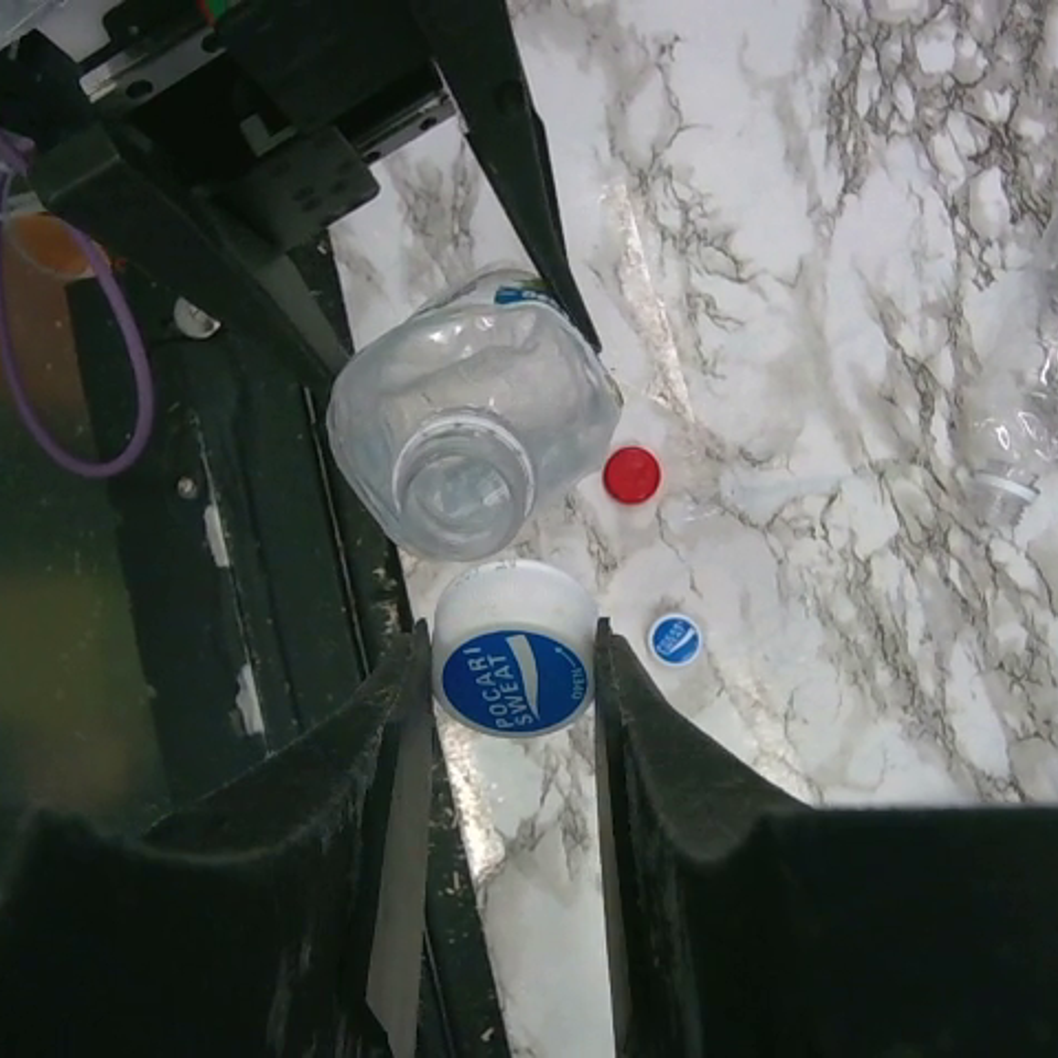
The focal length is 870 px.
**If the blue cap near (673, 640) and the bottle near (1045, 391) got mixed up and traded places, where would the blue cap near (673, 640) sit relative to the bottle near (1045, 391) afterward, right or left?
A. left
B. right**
B. right

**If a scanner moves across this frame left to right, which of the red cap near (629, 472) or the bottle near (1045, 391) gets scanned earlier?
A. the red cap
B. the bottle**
A. the red cap

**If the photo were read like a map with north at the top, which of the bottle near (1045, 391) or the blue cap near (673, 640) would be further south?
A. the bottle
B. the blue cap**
B. the blue cap

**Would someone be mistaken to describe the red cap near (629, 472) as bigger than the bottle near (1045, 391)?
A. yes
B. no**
A. yes

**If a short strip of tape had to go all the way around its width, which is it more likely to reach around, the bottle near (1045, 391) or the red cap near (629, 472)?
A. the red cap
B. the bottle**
A. the red cap

